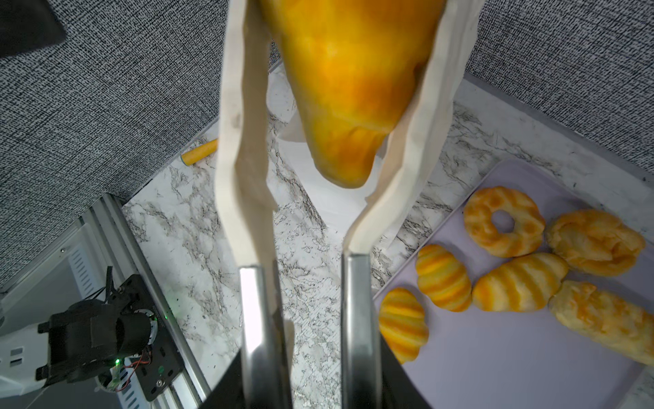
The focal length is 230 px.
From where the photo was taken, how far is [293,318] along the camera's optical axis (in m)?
0.380

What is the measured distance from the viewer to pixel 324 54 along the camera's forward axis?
6.9 cm

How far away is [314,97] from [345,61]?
15mm

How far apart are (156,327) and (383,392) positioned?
1.600 feet

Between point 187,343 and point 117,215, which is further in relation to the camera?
point 117,215

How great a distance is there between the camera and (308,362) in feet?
1.167

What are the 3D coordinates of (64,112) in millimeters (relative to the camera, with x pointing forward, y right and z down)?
(407, -451, -141)

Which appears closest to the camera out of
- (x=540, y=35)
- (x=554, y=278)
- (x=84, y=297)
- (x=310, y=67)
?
(x=310, y=67)

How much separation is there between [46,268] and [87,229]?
11.0 cm

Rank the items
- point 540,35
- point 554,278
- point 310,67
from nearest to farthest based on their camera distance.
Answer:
point 310,67 → point 554,278 → point 540,35

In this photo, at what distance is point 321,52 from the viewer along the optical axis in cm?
6.8

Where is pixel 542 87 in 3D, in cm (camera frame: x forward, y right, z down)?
(40.9, 40.4, -18.3)

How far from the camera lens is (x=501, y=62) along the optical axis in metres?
0.433

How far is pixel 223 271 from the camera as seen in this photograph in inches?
16.84

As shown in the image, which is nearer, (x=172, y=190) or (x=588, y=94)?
(x=588, y=94)

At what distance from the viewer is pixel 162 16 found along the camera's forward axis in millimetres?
421

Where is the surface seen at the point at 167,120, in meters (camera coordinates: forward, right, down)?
(0.539, -0.353, -0.168)

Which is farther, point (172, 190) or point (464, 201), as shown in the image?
point (172, 190)

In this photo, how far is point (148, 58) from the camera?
44.3 centimetres

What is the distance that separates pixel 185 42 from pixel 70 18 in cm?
16.7

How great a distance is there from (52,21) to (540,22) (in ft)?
1.847

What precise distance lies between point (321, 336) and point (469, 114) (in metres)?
0.461

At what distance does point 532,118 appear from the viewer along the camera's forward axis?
412mm
